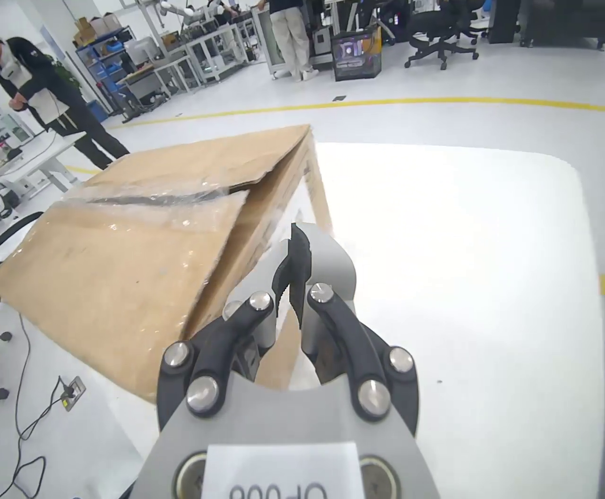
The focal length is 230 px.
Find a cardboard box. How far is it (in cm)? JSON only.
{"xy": [116, 281], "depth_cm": 15.4}
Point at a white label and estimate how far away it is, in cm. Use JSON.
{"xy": [322, 470], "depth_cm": 4.4}
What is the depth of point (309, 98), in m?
2.45
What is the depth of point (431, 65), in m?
2.20
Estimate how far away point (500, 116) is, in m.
1.40
